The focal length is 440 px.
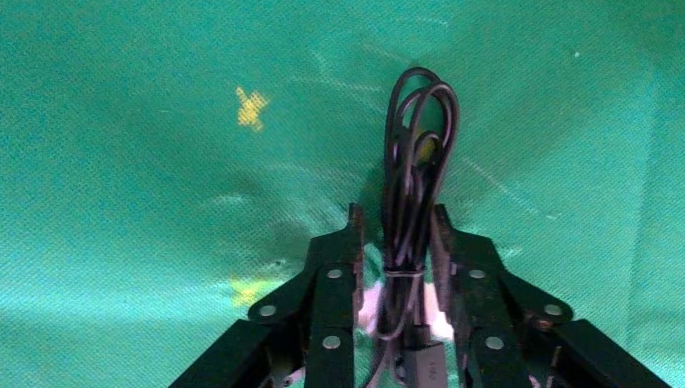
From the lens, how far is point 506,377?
0.075m

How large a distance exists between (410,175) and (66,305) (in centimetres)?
13.7

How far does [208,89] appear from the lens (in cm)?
16.4

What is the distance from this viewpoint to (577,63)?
0.558ft

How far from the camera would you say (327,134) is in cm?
16.7

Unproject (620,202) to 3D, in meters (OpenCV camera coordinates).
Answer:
(0.115, 0.004, 0.174)

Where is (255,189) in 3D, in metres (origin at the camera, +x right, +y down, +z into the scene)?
(-0.033, -0.001, 0.167)

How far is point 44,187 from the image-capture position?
0.163 meters

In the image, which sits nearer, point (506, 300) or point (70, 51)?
point (506, 300)

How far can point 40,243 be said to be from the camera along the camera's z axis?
0.164m

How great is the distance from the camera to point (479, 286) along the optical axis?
10.1cm

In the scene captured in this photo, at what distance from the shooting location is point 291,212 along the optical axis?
0.168 m

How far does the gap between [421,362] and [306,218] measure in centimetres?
6.7

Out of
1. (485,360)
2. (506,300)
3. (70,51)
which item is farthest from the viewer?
(70,51)

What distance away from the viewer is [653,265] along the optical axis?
17.6 centimetres

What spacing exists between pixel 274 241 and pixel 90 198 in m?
0.068

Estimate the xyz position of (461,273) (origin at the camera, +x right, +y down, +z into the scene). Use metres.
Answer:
(0.030, 0.020, 0.106)

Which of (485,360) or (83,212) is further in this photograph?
(83,212)

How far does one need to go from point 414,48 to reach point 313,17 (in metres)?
0.039

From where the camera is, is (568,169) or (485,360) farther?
(568,169)

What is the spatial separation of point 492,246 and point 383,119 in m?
0.070

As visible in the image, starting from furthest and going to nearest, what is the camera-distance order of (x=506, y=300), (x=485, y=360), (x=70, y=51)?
(x=70, y=51)
(x=506, y=300)
(x=485, y=360)

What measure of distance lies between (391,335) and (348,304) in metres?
0.059
